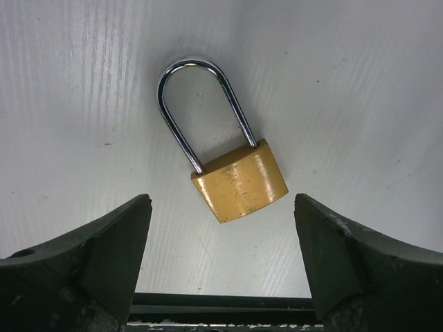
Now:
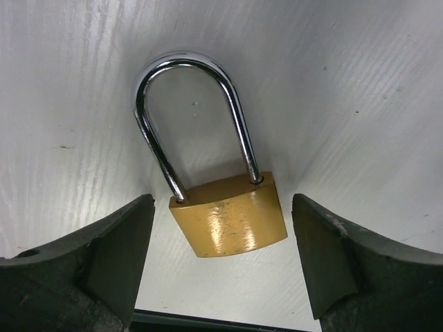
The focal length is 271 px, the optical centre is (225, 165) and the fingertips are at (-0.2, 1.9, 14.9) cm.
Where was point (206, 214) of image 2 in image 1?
[220, 178]
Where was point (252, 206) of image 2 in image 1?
[255, 166]
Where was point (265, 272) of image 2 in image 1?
[279, 238]
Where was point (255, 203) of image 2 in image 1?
[256, 163]
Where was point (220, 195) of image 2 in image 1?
[229, 161]
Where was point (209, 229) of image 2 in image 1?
[225, 192]
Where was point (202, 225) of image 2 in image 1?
[219, 190]
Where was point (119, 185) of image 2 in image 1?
[150, 170]
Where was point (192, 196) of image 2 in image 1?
[208, 168]
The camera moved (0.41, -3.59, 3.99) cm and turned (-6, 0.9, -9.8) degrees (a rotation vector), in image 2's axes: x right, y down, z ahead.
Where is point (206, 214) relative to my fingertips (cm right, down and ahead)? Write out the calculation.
Same point in image 1: (220, 178)
Lens distortion: small
With the camera's turn undone = (220, 178) rotated by (6, -0.9, 9.8) degrees = (216, 148)
Disparity in y = 148 - 214 = -66 px
Pixels from centre = 148 - 165 = -17 px
Depth = (focal length × move down - pixels from centre × move ahead) / disparity = (271 × (-3.59) - (-17) × 3.99) / (-66) = (-972.89 - (-67.83)) / (-66) = -905.06 / (-66) = 13.7 cm
Right of the camera = (x - centre x) × depth / focal length = (206 - 225) × 13.7 / 271 = -1.0 cm
Down from the camera = (y - centre y) × depth / focal length = (214 - 165) × 13.7 / 271 = 2.5 cm
From the fingertips = (right, down, depth) - fingertips = (-1.0, 2.5, 13.7) - (-0.2, 1.9, 14.9) = (-0.8, 0.6, -1.2) cm
Would the fingertips close on that exact spot? yes
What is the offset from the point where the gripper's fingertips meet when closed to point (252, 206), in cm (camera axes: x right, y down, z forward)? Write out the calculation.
Same point in image 1: (255, 166)
Lens distortion: small
With the camera's turn undone = (255, 166) rotated by (6, -0.9, 9.8) degrees = (253, 142)
Disparity in y = 142 - 206 = -64 px
Pixels from centre = 142 - 165 = -23 px
Depth = (focal length × move down - pixels from centre × move ahead) / disparity = (271 × (-3.59) - (-23) × 3.99) / (-64) = (-972.89 - (-91.77)) / (-64) = -881.12 / (-64) = 13.8 cm
Right of the camera = (x - centre x) × depth / focal length = (252 - 225) × 13.8 / 271 = 1.4 cm
Down from the camera = (y - centre y) × depth / focal length = (206 - 165) × 13.8 / 271 = 2.1 cm
From the fingertips = (right, down, depth) - fingertips = (1.4, 2.1, 13.8) - (-0.2, 1.9, 14.9) = (1.6, 0.2, -1.1) cm
Would the fingertips close on that exact spot? yes
